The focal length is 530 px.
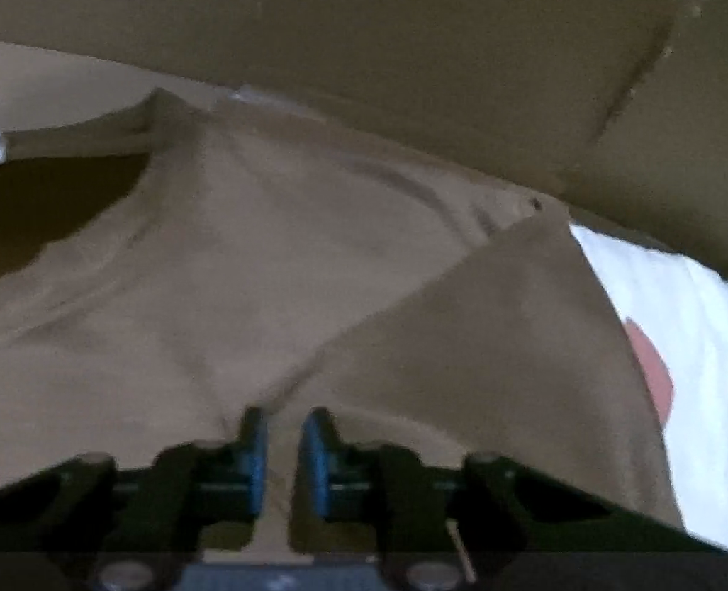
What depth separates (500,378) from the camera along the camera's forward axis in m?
0.200

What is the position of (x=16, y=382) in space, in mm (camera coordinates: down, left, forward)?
(27, 105, 134)

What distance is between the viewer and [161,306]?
166 mm

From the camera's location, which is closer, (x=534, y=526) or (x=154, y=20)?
(x=534, y=526)

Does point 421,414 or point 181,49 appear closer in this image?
point 421,414

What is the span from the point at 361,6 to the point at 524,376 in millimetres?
201

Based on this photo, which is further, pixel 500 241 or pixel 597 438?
pixel 500 241

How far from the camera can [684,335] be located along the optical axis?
270mm

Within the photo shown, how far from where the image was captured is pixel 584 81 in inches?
10.31

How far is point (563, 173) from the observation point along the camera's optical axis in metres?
0.315

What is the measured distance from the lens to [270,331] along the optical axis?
177mm

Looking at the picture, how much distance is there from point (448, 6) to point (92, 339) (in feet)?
0.761

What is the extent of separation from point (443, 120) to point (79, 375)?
24.4cm

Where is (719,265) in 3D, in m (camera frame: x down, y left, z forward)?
(-0.024, -0.284, 0.348)

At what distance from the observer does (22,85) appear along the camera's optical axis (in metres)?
0.251

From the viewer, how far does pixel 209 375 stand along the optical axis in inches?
6.34

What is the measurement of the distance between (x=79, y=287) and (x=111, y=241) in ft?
0.068
